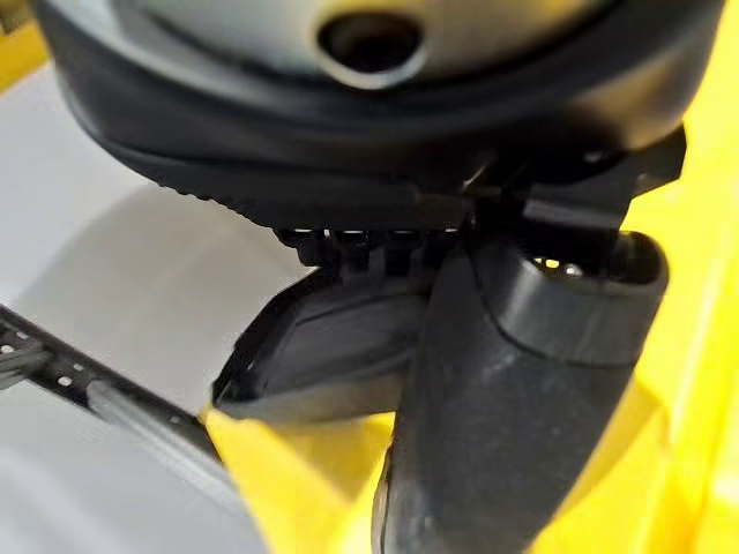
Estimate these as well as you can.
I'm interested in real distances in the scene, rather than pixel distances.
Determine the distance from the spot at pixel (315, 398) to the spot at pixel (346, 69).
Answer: Approx. 8.5 cm.
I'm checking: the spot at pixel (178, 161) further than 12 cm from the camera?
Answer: No.
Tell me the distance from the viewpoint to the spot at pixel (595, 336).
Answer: Approx. 6.1 cm.
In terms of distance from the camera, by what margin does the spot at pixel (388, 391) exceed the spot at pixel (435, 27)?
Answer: Approx. 5.3 cm.
